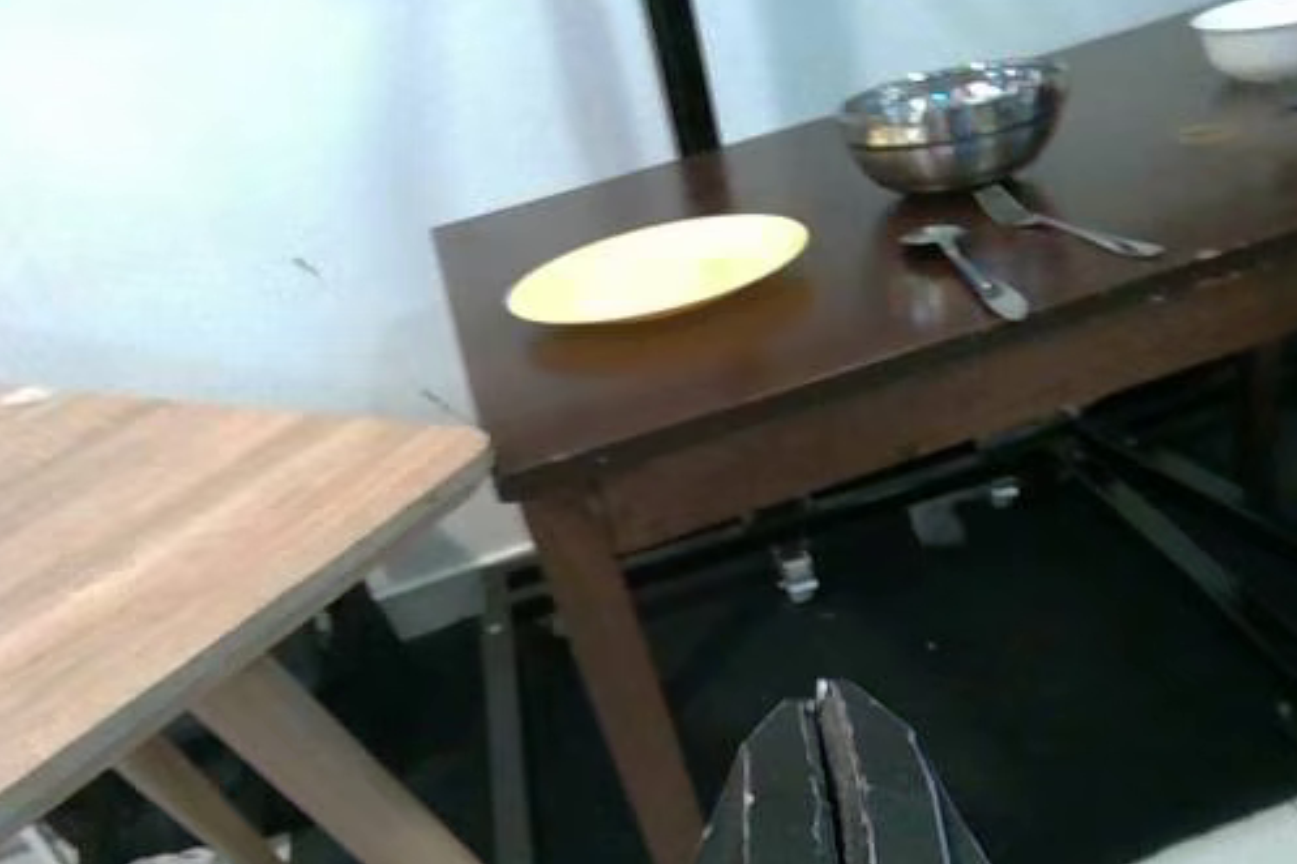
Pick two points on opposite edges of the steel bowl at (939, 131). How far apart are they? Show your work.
Real size ≈ 14.2 cm
Edge pixels: (852, 149), (1059, 108)
Size in pixels = √((1059 - 852)² + (149 - 108)²) = 211 px
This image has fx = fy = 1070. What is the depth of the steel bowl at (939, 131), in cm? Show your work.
Distance from the camera = focal length × real size / size in pixels = 1070 × 14.2 / 211 = 72.0 cm
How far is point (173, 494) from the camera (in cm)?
56.5
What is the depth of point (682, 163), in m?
1.058
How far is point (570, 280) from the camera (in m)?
0.762
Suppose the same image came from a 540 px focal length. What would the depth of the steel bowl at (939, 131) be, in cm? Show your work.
Distance from the camera = focal length × real size / size in pixels = 540 × 14.2 / 211 = 36.3 cm
